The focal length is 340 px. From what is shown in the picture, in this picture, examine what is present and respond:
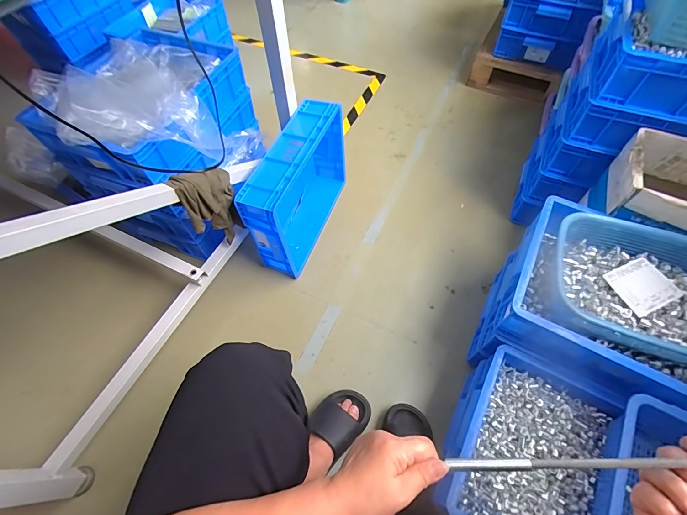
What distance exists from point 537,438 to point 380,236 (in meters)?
0.62

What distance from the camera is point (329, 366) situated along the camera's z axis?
832 mm

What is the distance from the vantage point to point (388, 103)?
1352 mm

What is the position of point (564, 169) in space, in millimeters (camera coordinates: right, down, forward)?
(569, -227, 866)

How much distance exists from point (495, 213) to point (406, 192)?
0.29 meters

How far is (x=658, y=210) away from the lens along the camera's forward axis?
0.63 meters

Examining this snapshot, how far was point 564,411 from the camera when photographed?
0.60m

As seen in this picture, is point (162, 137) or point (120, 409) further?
point (120, 409)

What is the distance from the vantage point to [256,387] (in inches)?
15.62

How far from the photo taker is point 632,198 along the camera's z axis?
64.5 cm

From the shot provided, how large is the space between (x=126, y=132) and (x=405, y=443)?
73.1 cm

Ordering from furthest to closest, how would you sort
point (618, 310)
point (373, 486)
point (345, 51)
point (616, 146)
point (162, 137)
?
point (345, 51), point (616, 146), point (162, 137), point (618, 310), point (373, 486)

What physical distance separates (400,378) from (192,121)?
2.380 feet

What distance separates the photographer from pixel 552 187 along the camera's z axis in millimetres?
910

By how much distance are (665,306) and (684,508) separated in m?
0.46

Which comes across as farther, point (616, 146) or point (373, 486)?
point (616, 146)

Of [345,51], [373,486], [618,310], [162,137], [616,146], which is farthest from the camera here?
[345,51]

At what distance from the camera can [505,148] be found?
1222 mm

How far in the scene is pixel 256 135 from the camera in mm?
906

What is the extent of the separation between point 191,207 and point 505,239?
874 mm

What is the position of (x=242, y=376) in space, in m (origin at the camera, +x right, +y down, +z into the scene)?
(-0.119, 0.141, 0.398)

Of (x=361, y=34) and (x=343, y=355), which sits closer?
(x=343, y=355)

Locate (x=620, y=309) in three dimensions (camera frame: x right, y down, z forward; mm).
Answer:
(492, 93, 599)
